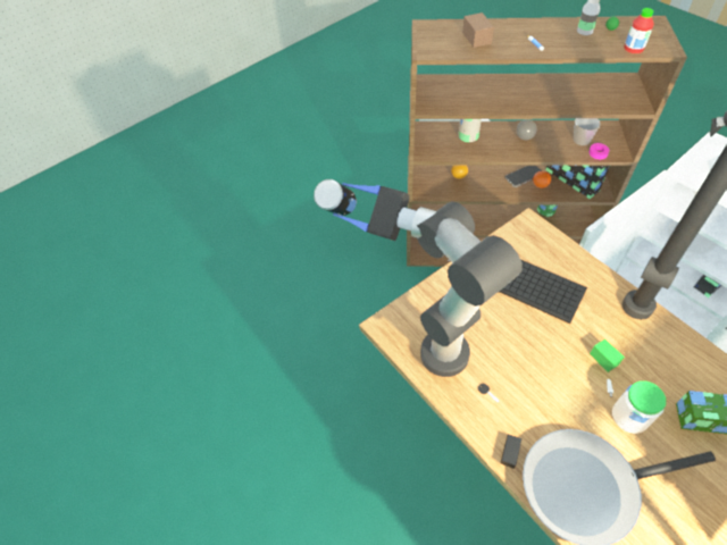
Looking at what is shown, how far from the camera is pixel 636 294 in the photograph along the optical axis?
1408 mm

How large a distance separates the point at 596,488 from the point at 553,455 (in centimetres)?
10.6

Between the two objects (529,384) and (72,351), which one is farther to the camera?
(72,351)

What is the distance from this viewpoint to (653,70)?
5.923 feet

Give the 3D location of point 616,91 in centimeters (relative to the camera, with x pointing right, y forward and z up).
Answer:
(86.3, 187.0, 61.8)

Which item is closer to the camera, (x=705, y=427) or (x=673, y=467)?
(x=673, y=467)

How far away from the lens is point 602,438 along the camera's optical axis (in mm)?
1212

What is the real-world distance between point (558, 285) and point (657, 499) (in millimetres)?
561

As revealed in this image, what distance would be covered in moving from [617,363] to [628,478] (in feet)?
0.912

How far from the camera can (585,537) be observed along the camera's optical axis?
3.699 ft

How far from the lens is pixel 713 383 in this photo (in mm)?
1325

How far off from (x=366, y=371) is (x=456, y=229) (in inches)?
45.82

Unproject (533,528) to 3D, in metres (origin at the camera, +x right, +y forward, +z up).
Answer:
(0.567, 1.831, -0.856)

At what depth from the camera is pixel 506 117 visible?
1828mm

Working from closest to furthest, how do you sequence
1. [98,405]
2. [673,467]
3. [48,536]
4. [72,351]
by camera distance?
[673,467] → [48,536] → [98,405] → [72,351]

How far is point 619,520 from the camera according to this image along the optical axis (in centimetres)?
114.2

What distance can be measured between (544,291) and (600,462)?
0.459 metres

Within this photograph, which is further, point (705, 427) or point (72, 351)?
point (72, 351)

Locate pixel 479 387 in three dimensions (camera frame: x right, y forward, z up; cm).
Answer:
(28.5, 134.2, -28.2)

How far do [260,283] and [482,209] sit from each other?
104.4cm

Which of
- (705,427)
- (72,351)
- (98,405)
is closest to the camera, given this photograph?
(705,427)

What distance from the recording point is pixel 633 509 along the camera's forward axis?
1135 mm

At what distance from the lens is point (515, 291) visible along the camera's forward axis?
4.888 feet
